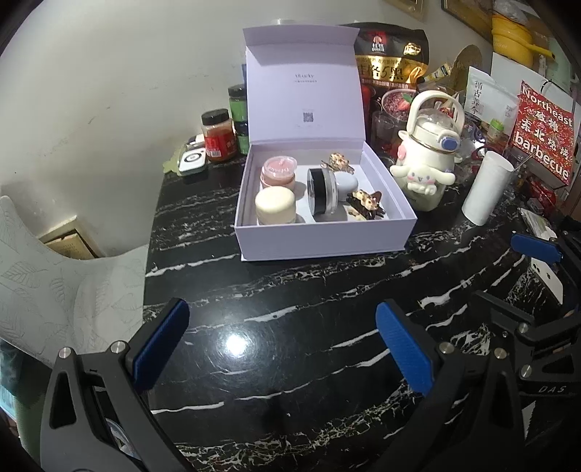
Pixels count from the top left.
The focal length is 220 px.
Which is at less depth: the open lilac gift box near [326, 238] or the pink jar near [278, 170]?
The open lilac gift box is closest.
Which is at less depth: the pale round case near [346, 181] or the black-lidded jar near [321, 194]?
The black-lidded jar is closest.
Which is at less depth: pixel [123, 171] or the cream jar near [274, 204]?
The cream jar near [274, 204] is closest.
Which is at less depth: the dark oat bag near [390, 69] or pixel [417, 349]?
Pixel [417, 349] is closest.
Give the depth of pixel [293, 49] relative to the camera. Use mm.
Pixel [293, 49] sits about 336 mm away.
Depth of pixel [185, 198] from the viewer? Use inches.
15.2 in or so.
